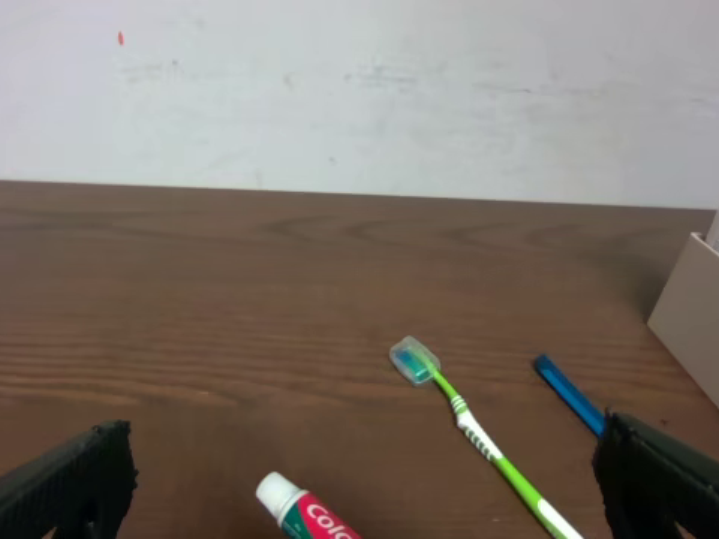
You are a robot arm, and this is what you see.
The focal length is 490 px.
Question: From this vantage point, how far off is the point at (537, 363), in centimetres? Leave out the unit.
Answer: 36.2

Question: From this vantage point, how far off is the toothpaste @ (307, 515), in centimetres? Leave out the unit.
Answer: 23.1

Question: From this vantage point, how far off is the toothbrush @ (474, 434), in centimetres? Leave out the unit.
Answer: 30.2

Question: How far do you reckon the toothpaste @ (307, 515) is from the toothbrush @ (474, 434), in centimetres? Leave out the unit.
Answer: 12.0

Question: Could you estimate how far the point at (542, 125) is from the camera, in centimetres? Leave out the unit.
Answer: 58.0

